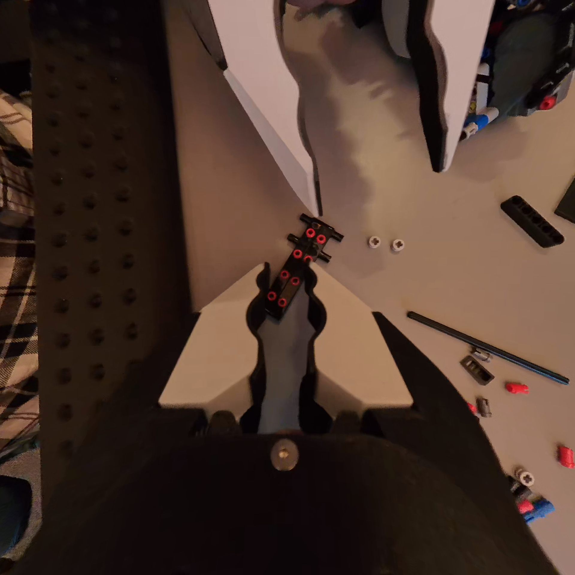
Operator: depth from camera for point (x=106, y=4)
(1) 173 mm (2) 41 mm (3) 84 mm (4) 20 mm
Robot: (1)
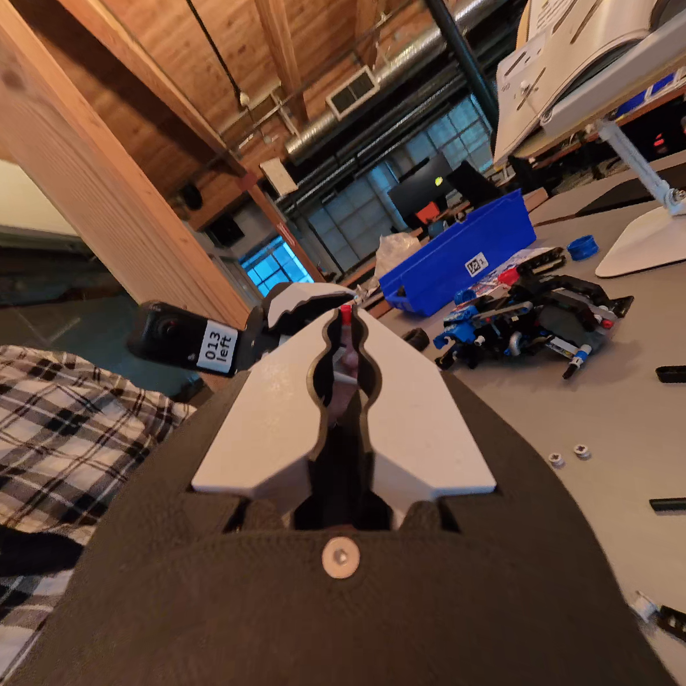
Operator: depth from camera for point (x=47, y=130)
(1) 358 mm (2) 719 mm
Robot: (2)
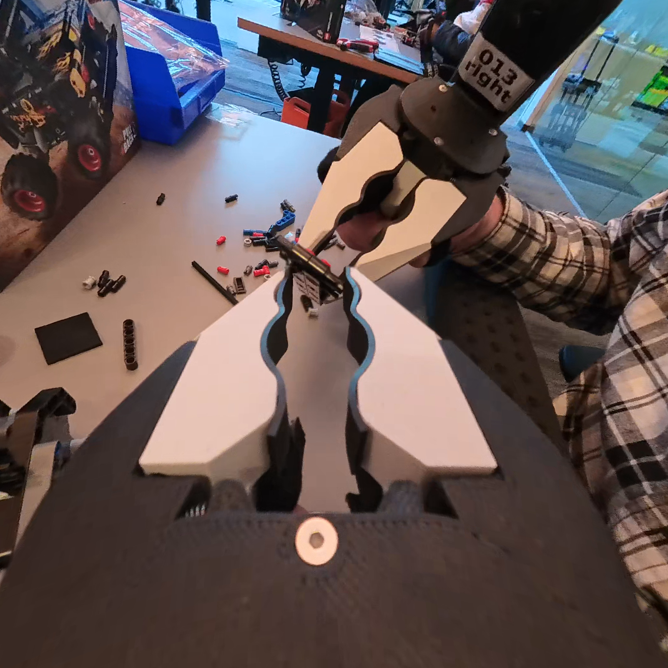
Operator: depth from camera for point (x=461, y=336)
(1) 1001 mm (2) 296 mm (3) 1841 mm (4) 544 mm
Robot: (2)
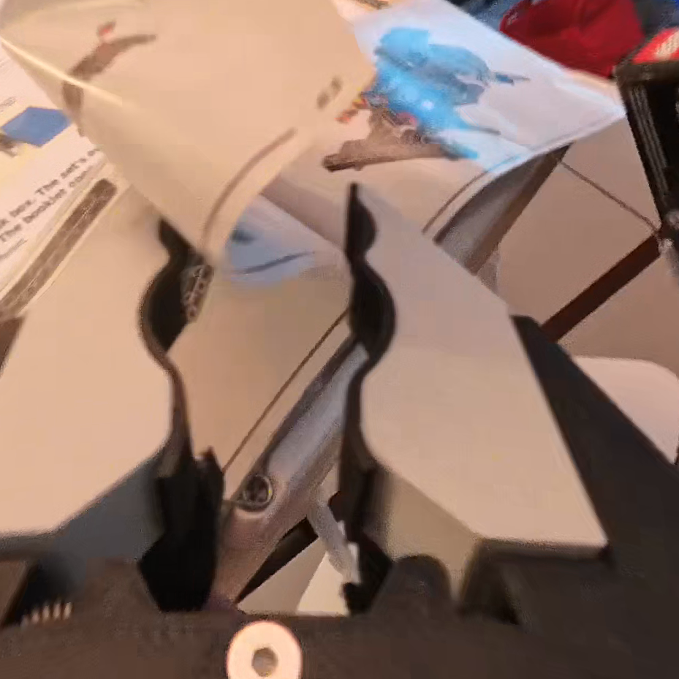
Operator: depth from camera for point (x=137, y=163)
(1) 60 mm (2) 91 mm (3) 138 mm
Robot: (2)
